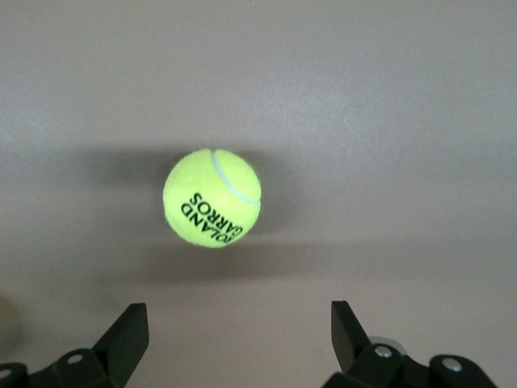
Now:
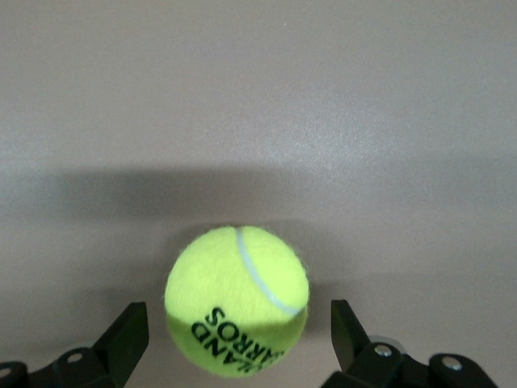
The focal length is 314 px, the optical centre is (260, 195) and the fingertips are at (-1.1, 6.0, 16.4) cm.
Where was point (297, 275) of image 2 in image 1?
[251, 178]
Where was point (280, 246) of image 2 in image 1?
[241, 161]
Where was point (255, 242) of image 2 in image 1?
[223, 156]
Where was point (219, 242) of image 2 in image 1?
[199, 156]
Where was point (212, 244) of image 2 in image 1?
[194, 157]
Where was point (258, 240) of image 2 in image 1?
[225, 155]
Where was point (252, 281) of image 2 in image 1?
[220, 177]
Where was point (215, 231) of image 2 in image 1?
[197, 150]
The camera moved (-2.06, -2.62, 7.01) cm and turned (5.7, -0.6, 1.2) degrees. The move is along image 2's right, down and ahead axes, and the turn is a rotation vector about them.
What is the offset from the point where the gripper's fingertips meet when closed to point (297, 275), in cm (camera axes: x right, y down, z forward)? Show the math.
In image 1: (251, 178)
Lens distortion: small
Without the rotation = (251, 178) rotated by (-5.7, 0.6, -1.2) degrees = (254, 209)
Parallax in y = 209 - 275 = -66 px
Pixels from centre = 209 - 195 = 14 px
Depth = (focal length * move down - pixels from centre * move ahead) / parallax = (314 * (-2.62) - 14 * 7.01) / (-66) = (-822.68 - 98.14) / (-66) = -920.82 / (-66) = 14.0 cm
Right of the camera = (x - centre x) * depth / focal length = (297 - 260) * 14.0 / 314 = 1.6 cm
Down from the camera = (y - centre y) * depth / focal length = (275 - 195) * 14.0 / 314 = 3.6 cm
From the fingertips = (right, down, depth) - fingertips = (1.6, 3.6, 14.0) - (-1.1, 6.0, 16.4) = (2.7, -2.4, -2.4) cm
Between the fingers? no
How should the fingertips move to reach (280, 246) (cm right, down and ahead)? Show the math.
In image 1: (241, 161)
Lens distortion: small
Without the rotation = (241, 161) rotated by (-5.7, 0.6, -1.2) degrees = (244, 193)
Parallax in y = 193 - 246 = -53 px
Pixels from centre = 193 - 195 = -2 px
Depth = (focal length * move down - pixels from centre * move ahead) / parallax = (314 * (-2.62) - (-2) * 7.01) / (-53) = (-822.68 - (-14.02)) / (-53) = -808.66 / (-53) = 15.3 cm
Right of the camera = (x - centre x) * depth / focal length = (280 - 260) * 15.3 / 314 = 1.0 cm
Down from the camera = (y - centre y) * depth / focal length = (246 - 195) * 15.3 / 314 = 2.5 cm
From the fingertips = (right, down, depth) - fingertips = (1.0, 2.5, 15.3) - (-1.1, 6.0, 16.4) = (2.1, -3.5, -1.1) cm
Between the fingers? no
